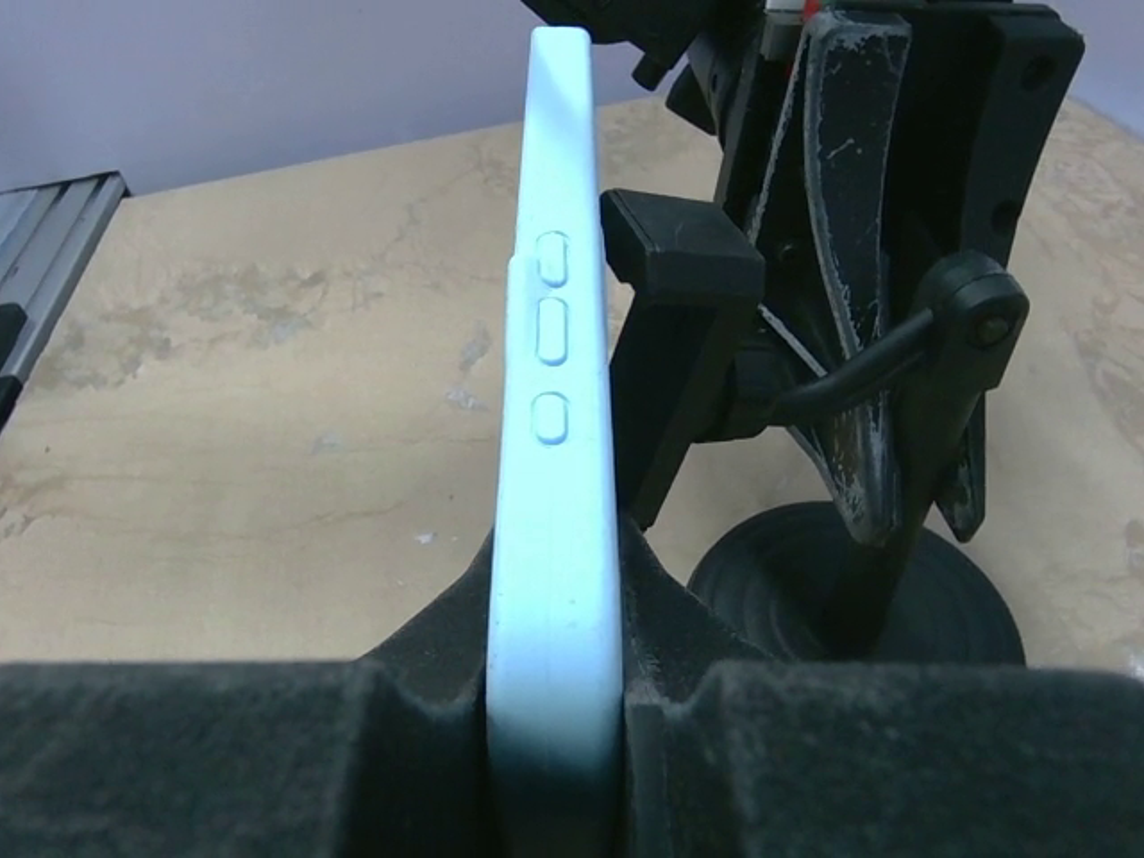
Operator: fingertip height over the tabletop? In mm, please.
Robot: The tips are 136 mm up.
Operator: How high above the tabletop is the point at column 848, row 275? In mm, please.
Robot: Its height is 140 mm.
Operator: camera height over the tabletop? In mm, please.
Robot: It's 252 mm up.
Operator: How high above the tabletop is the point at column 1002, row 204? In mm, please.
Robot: It's 148 mm up.
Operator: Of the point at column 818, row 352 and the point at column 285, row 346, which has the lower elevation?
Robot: It's the point at column 285, row 346.
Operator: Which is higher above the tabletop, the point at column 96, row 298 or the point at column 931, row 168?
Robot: It's the point at column 931, row 168.
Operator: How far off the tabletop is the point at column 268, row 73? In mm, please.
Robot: Its height is 61 mm.
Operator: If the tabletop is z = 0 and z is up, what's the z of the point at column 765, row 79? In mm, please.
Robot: It's 174 mm up.
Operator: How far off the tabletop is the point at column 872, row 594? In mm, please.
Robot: Its height is 51 mm.
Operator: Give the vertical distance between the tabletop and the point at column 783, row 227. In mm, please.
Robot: Its height is 138 mm.
